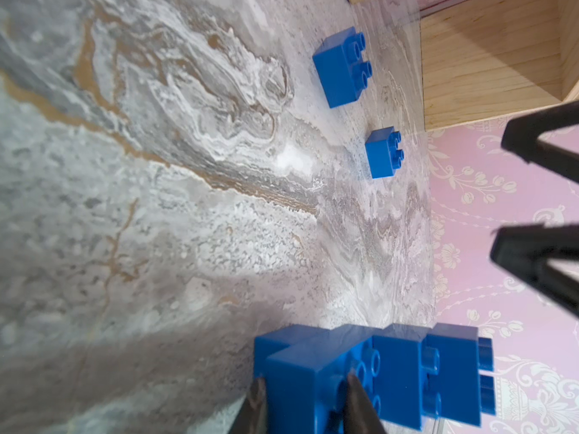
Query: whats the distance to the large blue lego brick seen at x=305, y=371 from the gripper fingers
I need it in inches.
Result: 0.6 in
